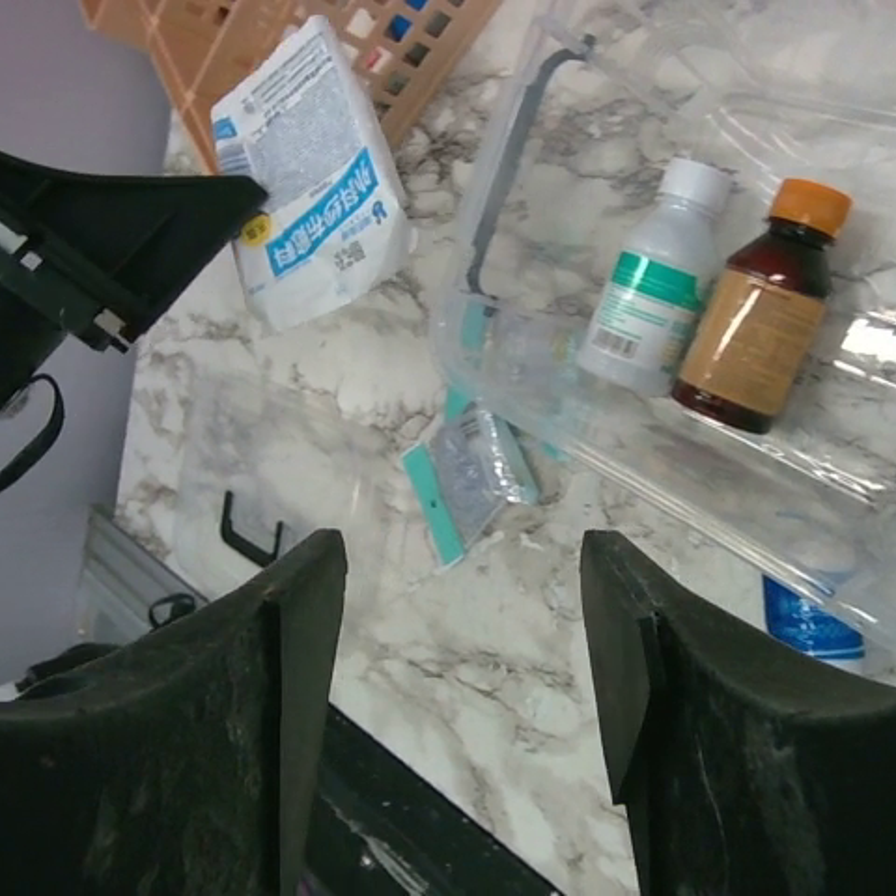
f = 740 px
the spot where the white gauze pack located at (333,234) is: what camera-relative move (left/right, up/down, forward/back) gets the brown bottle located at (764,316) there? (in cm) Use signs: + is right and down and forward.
(-17.4, -4.1, 3.1)
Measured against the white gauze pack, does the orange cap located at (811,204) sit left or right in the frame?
right
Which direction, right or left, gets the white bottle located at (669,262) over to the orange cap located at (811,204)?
right
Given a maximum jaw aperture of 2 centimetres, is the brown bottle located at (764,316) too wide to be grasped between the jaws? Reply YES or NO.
YES
